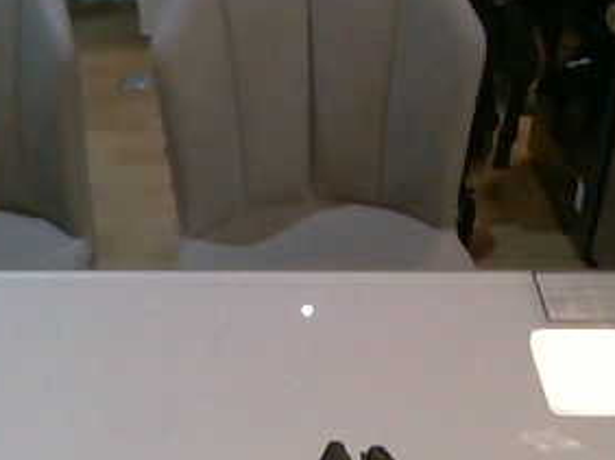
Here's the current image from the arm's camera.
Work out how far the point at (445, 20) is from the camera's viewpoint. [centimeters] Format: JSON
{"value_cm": 114.2}

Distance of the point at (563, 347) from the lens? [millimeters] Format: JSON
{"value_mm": 715}

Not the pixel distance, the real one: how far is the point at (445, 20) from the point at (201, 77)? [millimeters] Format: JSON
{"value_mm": 325}

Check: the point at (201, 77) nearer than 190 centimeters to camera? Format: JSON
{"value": true}

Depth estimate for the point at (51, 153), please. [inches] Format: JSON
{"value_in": 48.3}

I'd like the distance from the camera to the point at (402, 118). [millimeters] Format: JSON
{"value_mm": 1220}

